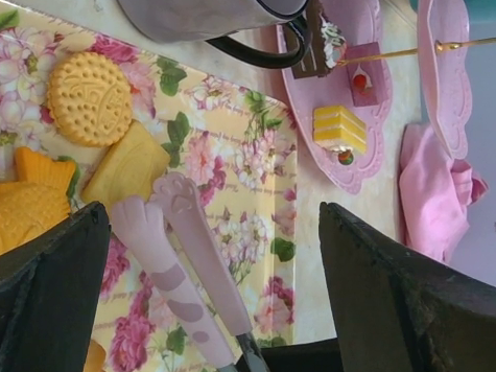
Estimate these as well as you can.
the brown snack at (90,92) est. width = 4.4 cm.
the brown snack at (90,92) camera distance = 22.5 cm.
